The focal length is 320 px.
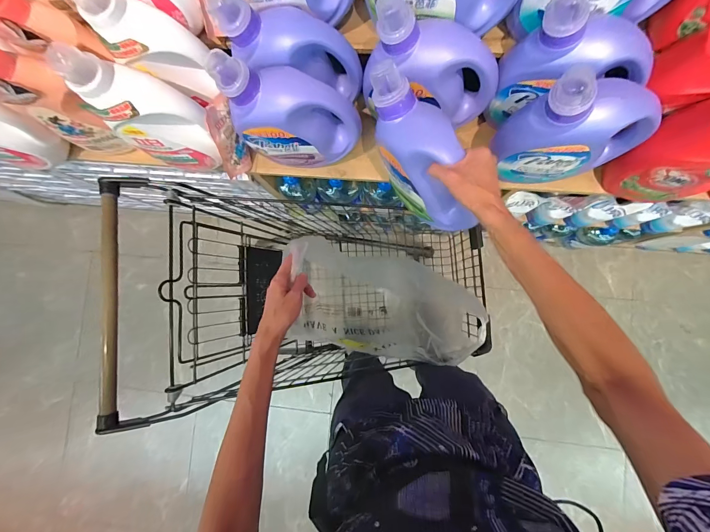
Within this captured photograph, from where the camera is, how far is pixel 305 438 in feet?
4.69

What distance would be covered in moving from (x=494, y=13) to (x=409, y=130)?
0.776ft

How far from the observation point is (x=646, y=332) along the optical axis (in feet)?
4.41

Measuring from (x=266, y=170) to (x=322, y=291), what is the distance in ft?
1.37

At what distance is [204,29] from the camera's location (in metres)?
0.60

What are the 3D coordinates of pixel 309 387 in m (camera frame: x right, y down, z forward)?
(-0.199, 0.528, 1.408)

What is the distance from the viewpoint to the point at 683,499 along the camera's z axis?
0.22 metres

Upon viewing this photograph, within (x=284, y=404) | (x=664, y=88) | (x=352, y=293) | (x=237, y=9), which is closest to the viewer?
(x=237, y=9)

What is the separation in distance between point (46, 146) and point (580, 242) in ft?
5.09

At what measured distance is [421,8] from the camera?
50.7 centimetres

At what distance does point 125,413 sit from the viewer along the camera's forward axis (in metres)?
1.34

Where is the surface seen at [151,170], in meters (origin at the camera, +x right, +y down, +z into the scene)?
(-0.527, -0.248, 0.840)

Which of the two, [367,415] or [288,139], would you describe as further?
[288,139]

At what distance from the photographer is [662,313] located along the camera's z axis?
131.8cm

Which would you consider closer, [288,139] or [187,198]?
[288,139]

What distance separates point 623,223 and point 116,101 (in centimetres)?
121.3

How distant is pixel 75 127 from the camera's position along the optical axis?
2.177 feet

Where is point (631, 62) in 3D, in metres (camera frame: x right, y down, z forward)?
(0.416, -0.305, 0.487)

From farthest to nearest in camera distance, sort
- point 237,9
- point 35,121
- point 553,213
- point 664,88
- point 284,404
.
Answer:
1. point 284,404
2. point 553,213
3. point 35,121
4. point 664,88
5. point 237,9

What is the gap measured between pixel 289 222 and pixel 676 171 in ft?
2.67

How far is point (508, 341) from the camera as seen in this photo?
1.35 metres

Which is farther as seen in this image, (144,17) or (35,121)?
(35,121)

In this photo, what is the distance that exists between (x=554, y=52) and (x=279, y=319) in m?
0.57
